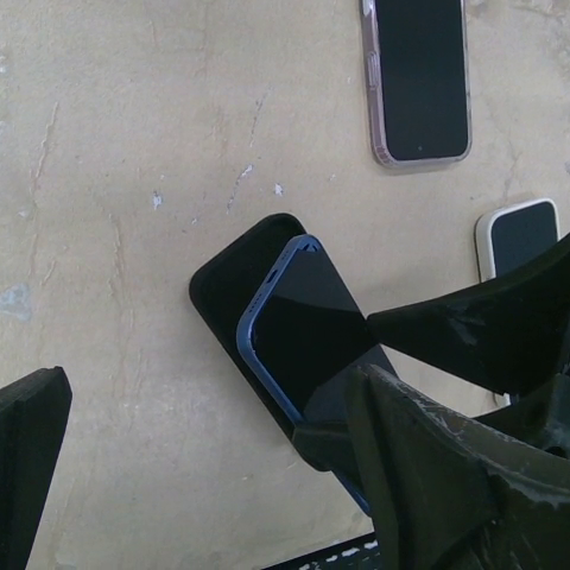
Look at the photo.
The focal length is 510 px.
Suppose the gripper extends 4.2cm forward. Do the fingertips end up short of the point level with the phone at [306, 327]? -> yep
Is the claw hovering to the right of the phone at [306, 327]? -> nope
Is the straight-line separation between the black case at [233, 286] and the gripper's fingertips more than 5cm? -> yep
